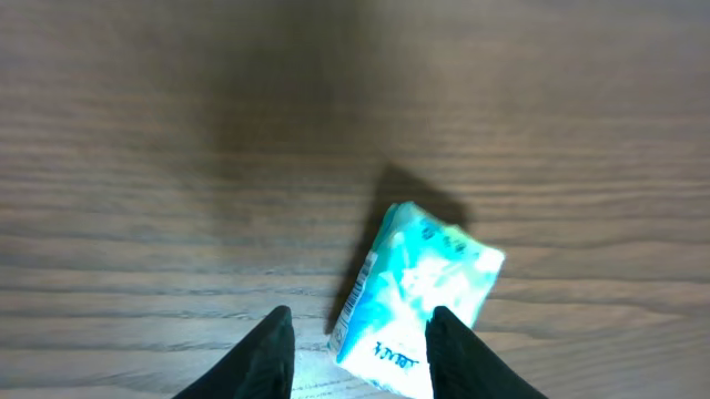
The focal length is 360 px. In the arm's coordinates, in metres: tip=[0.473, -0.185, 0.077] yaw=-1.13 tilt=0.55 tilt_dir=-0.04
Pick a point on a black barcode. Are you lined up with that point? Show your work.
Black barcode: pixel (353, 298)
Going straight down, the gripper lands at: (310, 276)
Error right in the image ~ 0.015 m
Error up in the image ~ -0.007 m
Image right, in the arm's axes = (cos(yaw), sin(yaw)) = (cos(-1.13), sin(-1.13)) = (0.427, -0.904)
Image up, in the arm's axes = (-sin(yaw), cos(yaw)) = (0.904, 0.427)
Move = error right * image right + error up * image up = 0.015 * (0.427, -0.904) + (-0.007) * (0.904, 0.427) = (0.000, -0.017) m
New position = tip + move = (0.473, -0.185) + (0.000, -0.017) = (0.473, -0.202) m
Length of the move = sqrt(0.000**2 + (-0.017)**2) = 0.017 m
Lined up (within 0.02 m)? 0.017 < 0.02, so yes
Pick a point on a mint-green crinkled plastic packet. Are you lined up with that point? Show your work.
Mint-green crinkled plastic packet: pixel (429, 267)
Going straight down, the gripper lands at: (310, 276)
Error right in the image ~ 0.045 m
Error up in the image ~ 0.007 m
Image right, in the arm's axes = (cos(yaw), sin(yaw)) = (cos(-1.13), sin(-1.13)) = (0.427, -0.904)
Image up, in the arm's axes = (-sin(yaw), cos(yaw)) = (0.904, 0.427)
Move = error right * image right + error up * image up = 0.045 * (0.427, -0.904) + 0.007 * (0.904, 0.427) = (0.026, -0.038) m
New position = tip + move = (0.473, -0.185) + (0.026, -0.038) = (0.499, -0.223) m
Length of the move = sqrt(0.026**2 + (-0.038)**2) = 0.046 m
Lined up (within 0.02 m)? 0.046 >= 0.02, so no
